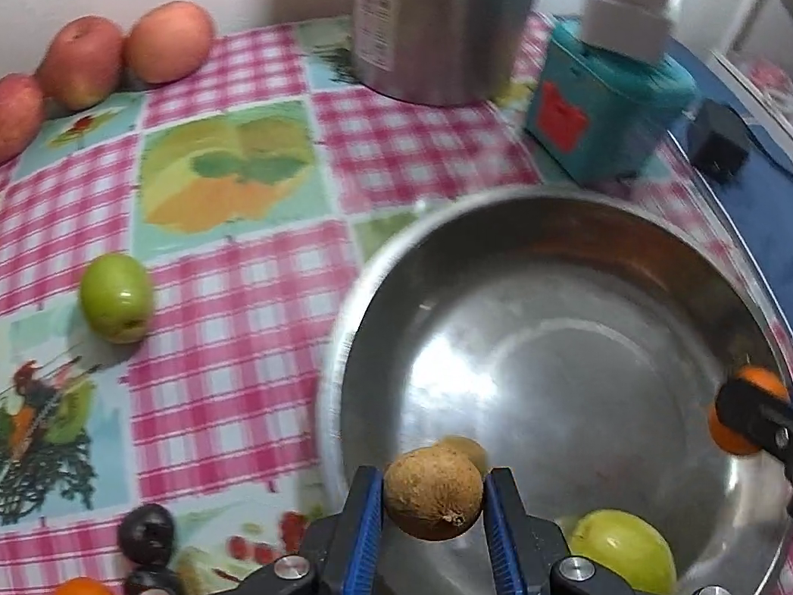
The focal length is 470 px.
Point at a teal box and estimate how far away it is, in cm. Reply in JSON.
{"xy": [610, 112], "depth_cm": 21.4}
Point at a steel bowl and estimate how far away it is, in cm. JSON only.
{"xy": [344, 355], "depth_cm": 17.2}
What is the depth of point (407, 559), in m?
0.161
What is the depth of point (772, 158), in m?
0.332
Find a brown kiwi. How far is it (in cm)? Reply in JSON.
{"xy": [433, 500], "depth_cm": 11.1}
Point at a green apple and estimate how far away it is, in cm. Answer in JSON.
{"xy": [115, 298], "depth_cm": 16.9}
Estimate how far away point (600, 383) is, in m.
0.216
